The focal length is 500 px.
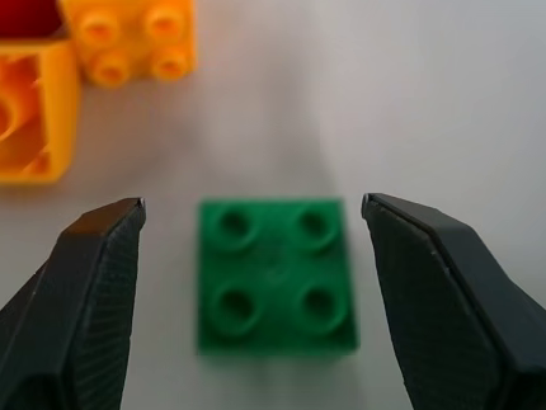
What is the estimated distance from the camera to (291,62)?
0.151 m

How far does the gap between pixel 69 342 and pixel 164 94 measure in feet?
0.317

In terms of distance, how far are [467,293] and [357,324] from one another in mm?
50

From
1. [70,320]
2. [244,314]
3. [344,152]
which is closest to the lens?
[70,320]

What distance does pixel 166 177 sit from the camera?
5.18 inches

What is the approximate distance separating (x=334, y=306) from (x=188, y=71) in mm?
82

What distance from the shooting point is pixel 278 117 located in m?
0.142

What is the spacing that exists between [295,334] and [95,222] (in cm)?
4.7

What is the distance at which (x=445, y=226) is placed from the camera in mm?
79

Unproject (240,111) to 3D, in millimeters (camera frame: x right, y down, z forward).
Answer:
(-9, -27, 142)

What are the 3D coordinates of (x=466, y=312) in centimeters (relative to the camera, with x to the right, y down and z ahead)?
(2.4, 1.4, 6.6)

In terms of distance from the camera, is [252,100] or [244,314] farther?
[252,100]

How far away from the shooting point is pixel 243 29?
0.154 metres

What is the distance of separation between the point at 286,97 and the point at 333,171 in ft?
0.090

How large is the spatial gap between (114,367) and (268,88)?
95 millimetres

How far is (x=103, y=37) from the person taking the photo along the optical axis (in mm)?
120

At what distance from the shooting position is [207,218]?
113 millimetres

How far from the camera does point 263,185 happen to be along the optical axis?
13.2cm

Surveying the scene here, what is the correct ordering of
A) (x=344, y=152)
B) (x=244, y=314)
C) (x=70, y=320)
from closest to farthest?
1. (x=70, y=320)
2. (x=244, y=314)
3. (x=344, y=152)

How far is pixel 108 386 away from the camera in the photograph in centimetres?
7.2

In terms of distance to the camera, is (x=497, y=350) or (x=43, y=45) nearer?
(x=497, y=350)

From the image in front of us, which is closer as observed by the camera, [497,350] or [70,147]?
[497,350]

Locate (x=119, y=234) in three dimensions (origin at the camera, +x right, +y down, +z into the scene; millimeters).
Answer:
(-24, 5, 79)
